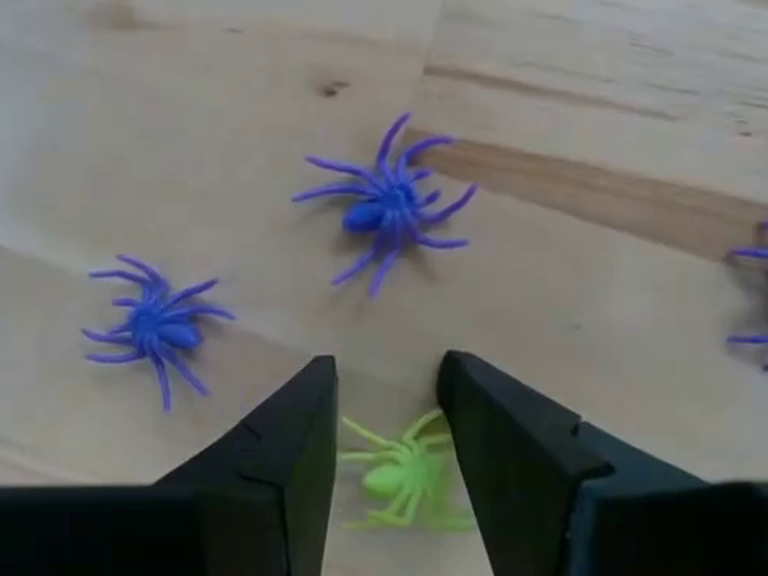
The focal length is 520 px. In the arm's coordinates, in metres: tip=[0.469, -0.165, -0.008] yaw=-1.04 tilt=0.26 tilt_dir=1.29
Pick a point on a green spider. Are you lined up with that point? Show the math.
Green spider: at (400, 477)
Going straight down, the gripper lands at: (403, 373)
Gap right in the image ≈ 0.001 m
Gap up in the image ≈ -0.025 m
Image right, in the arm's axes = (cos(yaw), sin(yaw)) = (cos(-1.04), sin(-1.04)) = (0.506, -0.862)
Image up, in the arm's axes = (-sin(yaw), cos(yaw)) = (0.862, 0.506)
Move = gap right × image right + gap up × image up = 0.001 × (0.506, -0.862) + (-0.025) × (0.862, 0.506) = (-0.021, -0.014) m
Target = tip + move = (0.469, -0.165) + (-0.021, -0.014) = (0.448, -0.179) m
Length of the move = √((-0.021)² + (-0.014)²) = 0.025 m
Lined up (within 0.02 m)? 0.025 ≥ 0.02, so no
